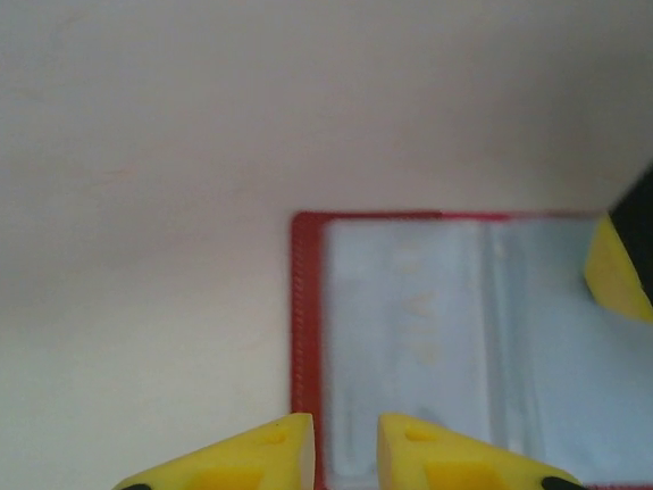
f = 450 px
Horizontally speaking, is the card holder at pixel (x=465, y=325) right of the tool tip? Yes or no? yes
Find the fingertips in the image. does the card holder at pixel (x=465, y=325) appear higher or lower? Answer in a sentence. The card holder at pixel (x=465, y=325) is higher in the image.
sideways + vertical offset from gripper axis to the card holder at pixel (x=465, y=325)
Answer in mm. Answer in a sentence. Aligning the claw with the card holder at pixel (x=465, y=325) in the tool frame takes 46 millimeters to the right and 20 millimeters down.
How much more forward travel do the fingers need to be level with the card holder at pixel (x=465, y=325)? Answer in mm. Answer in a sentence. In the gripper's forward direction, the gap from the tips to the card holder at pixel (x=465, y=325) measures 73 millimeters.
